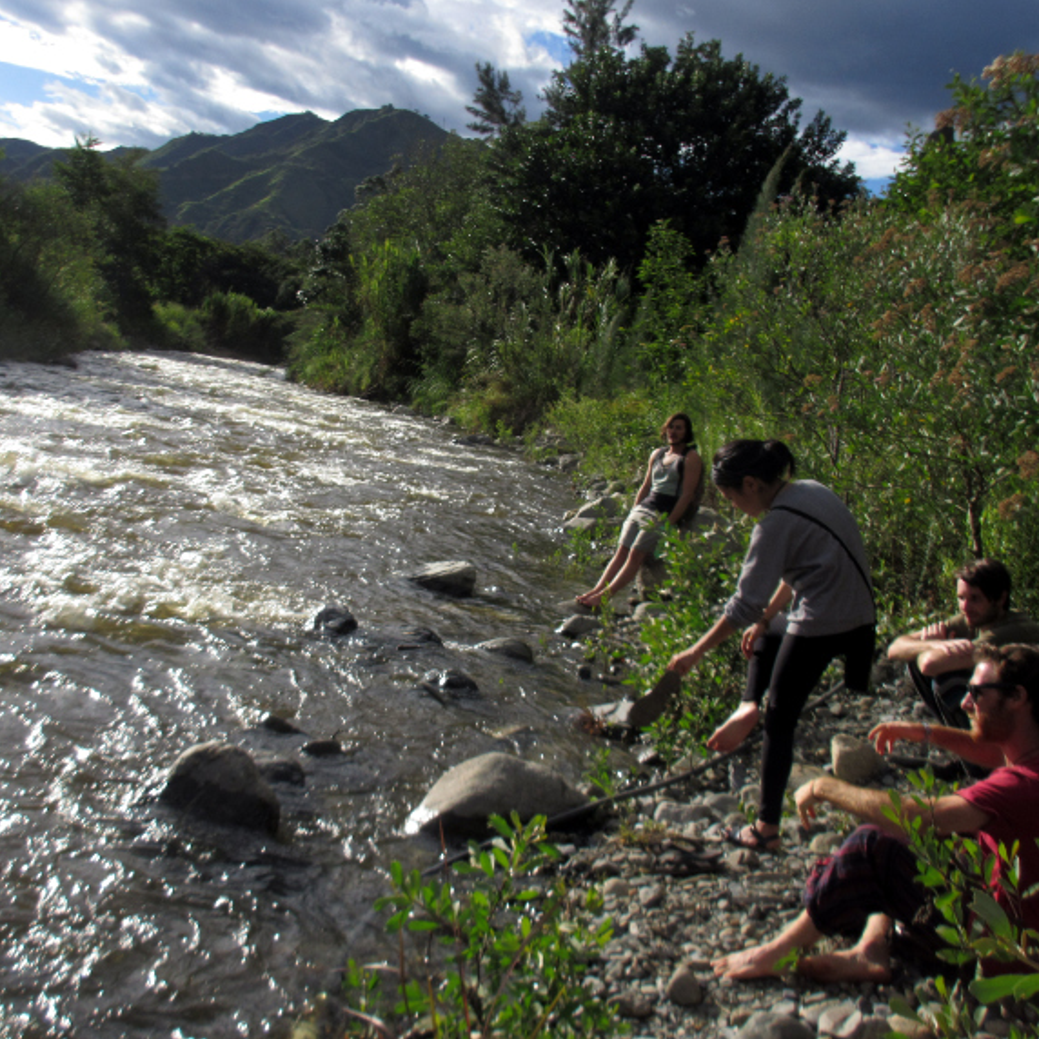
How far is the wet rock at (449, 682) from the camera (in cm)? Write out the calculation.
Opposite edges: (422, 687), (474, 680)
Real size ~ 34.5 cm
Size in the image = sqrt((474 - 422)**2 + (687 - 680)**2) = 52 px
Focal length ~ 850 px
Depth = focal length * real size / size in the image = 850 * 34.5 / 52 = 563.9 cm
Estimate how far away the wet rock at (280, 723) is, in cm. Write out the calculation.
Opposite edges: (262, 718), (301, 733)
Real size ~ 23.2 cm
Size in the image = sqrt((301 - 262)**2 + (733 - 718)**2) = 42 px
Depth = focal length * real size / size in the image = 850 * 23.2 / 42 = 469.5 cm
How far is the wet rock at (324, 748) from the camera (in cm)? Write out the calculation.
Opposite edges: (301, 750), (341, 746)
Real size ~ 21.6 cm
Size in the image = sqrt((341 - 301)**2 + (750 - 746)**2) = 40 px
Depth = focal length * real size / size in the image = 850 * 21.6 / 40 = 459.0 cm
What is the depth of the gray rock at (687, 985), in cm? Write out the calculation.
Opposite edges: (684, 963), (684, 1007)
Real size ~ 14.2 cm
Size in the image = 1007 - 963 = 44 px
Depth = focal length * real size / size in the image = 850 * 14.2 / 44 = 274.3 cm
